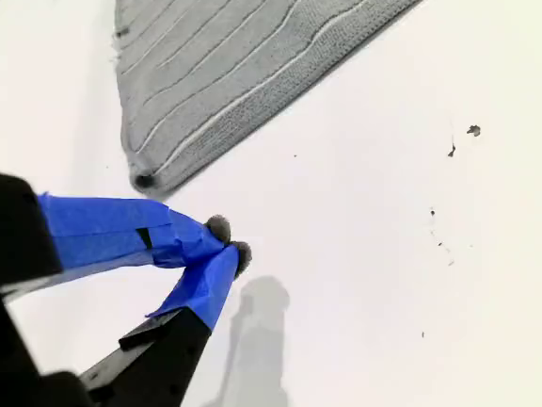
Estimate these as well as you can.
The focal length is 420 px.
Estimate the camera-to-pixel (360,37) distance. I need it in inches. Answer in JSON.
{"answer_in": 6.1}
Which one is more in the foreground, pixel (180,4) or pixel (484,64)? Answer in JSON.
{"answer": "pixel (484,64)"}
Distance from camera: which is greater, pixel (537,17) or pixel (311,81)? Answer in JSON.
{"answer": "pixel (311,81)"}
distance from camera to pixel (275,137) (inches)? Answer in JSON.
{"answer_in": 6.7}
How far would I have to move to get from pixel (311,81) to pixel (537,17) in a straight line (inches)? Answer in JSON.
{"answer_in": 3.0}
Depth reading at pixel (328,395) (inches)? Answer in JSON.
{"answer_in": 5.1}
